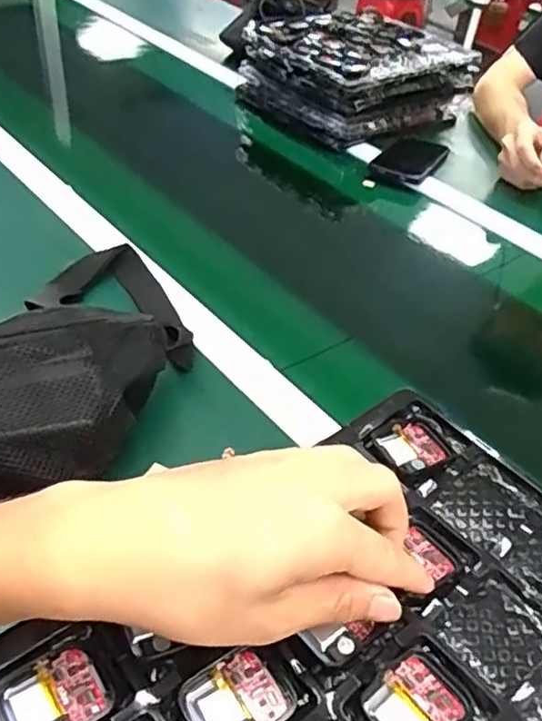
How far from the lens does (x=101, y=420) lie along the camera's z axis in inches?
17.88

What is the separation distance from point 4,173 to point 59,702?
79.6cm

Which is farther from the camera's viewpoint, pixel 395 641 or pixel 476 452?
pixel 476 452

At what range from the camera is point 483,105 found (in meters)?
1.123

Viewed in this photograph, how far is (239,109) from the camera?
3.526 ft

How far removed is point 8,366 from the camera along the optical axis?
17.43 inches

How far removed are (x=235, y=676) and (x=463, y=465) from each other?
0.582 ft

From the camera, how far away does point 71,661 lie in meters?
0.271

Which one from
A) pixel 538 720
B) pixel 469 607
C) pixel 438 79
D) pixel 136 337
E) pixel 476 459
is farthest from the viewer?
pixel 438 79

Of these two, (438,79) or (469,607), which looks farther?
(438,79)

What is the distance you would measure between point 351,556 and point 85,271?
1.649ft

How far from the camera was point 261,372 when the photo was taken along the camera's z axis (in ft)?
1.968

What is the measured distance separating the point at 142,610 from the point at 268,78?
97.4 centimetres

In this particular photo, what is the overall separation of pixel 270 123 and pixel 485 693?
3.073 feet

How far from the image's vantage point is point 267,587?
239mm

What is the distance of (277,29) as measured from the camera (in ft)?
3.351

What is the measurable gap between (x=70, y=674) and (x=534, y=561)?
0.756 ft

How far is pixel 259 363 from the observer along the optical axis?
0.605 meters

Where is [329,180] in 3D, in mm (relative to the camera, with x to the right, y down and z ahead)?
(93, -283, 1019)

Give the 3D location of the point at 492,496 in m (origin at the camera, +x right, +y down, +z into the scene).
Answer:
(0.126, 0.077, 0.359)

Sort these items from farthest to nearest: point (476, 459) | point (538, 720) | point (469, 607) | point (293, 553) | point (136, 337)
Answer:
point (136, 337) > point (476, 459) > point (469, 607) > point (538, 720) > point (293, 553)

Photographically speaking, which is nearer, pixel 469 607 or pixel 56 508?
pixel 56 508

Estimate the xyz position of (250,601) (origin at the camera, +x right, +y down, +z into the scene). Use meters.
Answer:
(-0.008, 0.091, 0.239)
